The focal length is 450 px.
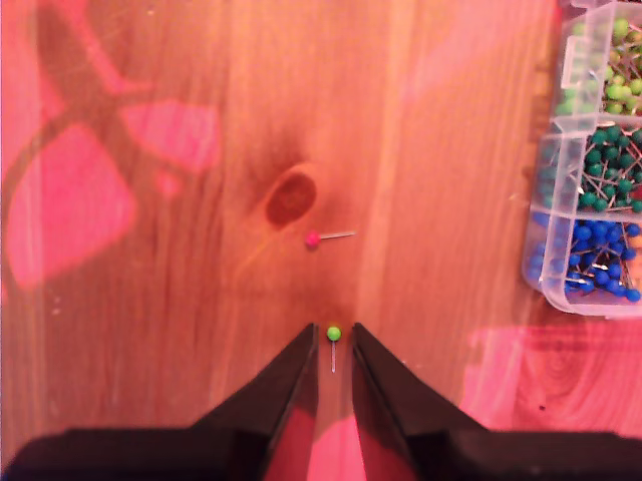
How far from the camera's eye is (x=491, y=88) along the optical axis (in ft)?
0.412

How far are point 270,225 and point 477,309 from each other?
0.067 m

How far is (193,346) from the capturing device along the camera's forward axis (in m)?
0.131

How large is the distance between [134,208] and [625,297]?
0.139 metres

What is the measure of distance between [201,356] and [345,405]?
46 millimetres

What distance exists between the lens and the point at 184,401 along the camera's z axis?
133mm

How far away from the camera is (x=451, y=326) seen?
13.8cm

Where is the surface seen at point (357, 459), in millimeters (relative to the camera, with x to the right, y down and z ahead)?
(9, 68, 143)

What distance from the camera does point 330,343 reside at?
0.443ft

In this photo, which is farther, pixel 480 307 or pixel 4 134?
pixel 480 307

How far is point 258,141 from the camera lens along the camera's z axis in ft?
0.400

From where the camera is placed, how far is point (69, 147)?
117mm

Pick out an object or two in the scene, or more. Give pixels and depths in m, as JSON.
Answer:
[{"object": "green-headed pin", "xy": [333, 334], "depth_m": 0.133}, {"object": "pink-headed pin", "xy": [312, 239], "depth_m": 0.128}, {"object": "dark knot", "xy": [292, 198], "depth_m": 0.126}]

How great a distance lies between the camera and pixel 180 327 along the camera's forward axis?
5.09 inches

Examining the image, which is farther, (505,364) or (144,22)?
(505,364)

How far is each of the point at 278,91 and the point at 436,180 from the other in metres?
0.050

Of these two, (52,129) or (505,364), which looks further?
(505,364)

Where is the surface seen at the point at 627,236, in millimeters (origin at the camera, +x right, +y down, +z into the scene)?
(86, -2, 130)
